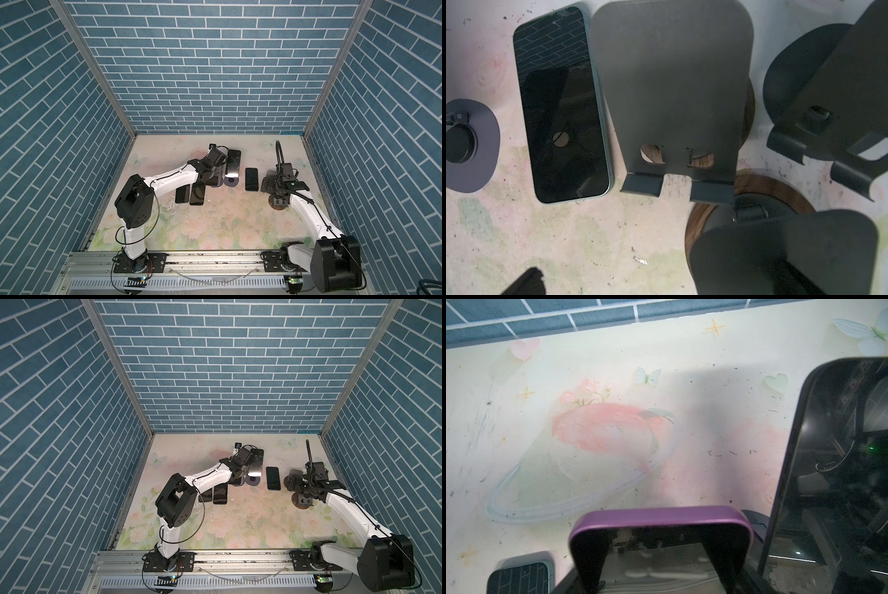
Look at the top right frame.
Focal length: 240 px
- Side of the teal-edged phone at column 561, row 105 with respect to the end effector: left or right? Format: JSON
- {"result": "left"}
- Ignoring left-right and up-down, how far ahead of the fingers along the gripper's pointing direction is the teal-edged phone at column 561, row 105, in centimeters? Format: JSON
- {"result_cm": 13.2}
